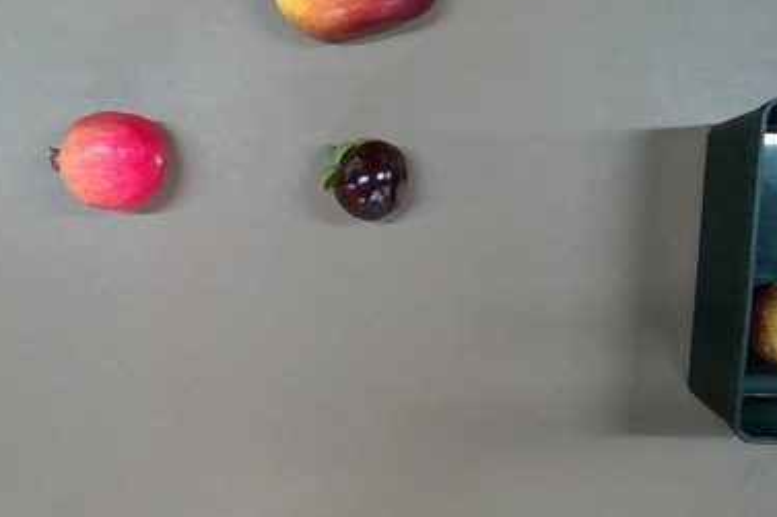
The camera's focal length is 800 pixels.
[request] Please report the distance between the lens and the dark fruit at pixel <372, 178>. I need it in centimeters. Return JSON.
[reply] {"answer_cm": 59.9}
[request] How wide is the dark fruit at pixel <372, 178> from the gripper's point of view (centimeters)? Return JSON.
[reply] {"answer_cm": 5.8}
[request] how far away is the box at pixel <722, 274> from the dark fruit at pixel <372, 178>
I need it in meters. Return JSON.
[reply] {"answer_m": 0.275}
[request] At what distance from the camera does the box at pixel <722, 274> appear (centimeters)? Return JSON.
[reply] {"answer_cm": 60.1}
